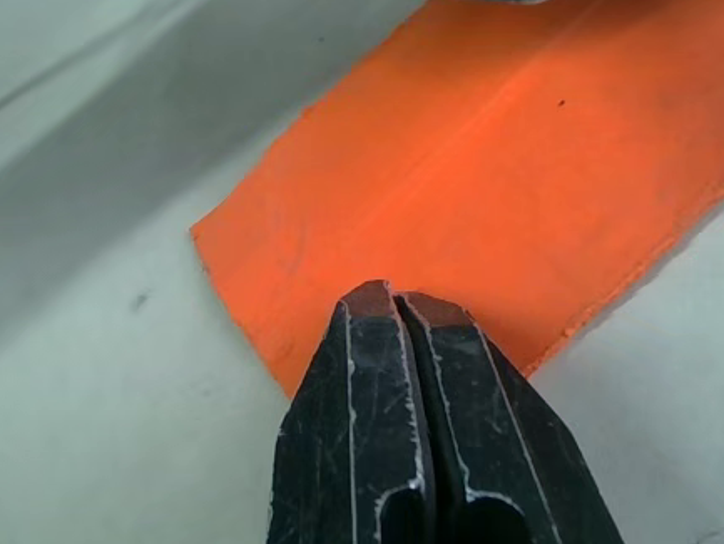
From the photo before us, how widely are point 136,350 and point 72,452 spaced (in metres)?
0.023

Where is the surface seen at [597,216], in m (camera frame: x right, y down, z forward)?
(0.037, -0.009, 0.102)

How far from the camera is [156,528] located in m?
0.116

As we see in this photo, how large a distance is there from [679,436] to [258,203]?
8.9 cm

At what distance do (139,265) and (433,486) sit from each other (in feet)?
0.340

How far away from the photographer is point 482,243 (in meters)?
0.107

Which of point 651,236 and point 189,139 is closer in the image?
point 651,236

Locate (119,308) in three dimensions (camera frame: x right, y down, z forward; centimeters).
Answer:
(-5.3, 0.8, 14.3)

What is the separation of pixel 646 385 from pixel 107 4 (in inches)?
7.68

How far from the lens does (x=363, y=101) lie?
0.438 ft

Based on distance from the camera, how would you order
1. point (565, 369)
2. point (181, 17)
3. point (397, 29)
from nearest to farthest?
point (565, 369) < point (397, 29) < point (181, 17)

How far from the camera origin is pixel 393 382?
0.070 m

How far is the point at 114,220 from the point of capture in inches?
6.19

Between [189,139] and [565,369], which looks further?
[189,139]

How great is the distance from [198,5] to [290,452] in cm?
15.4

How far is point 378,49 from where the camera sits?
13.7cm

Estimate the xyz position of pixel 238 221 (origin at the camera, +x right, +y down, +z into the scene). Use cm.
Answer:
(-2.6, -1.1, 13.9)

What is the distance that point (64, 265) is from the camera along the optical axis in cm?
15.9

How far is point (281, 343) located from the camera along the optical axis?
12.0cm

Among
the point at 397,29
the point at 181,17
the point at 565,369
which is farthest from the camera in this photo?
the point at 181,17

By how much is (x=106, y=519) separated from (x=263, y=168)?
2.97 inches

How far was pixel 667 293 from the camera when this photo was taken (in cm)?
9.5

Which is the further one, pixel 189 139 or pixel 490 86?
pixel 189 139
